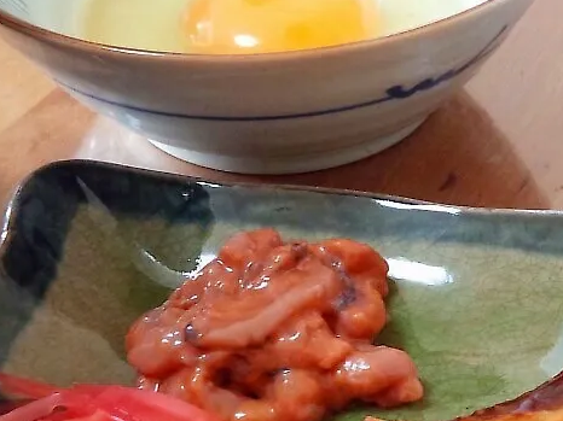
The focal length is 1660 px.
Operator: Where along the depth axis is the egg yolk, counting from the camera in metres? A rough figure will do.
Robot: The depth is 0.35 meters.
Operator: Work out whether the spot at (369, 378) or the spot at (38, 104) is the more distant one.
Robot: My answer is the spot at (38, 104).
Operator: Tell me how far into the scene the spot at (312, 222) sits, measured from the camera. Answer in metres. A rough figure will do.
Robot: Approximately 0.31 meters.
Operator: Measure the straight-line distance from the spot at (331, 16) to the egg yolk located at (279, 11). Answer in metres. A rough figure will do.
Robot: It comes to 0.01 meters.
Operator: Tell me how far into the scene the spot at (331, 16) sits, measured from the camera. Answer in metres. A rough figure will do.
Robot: The depth is 0.35 meters.
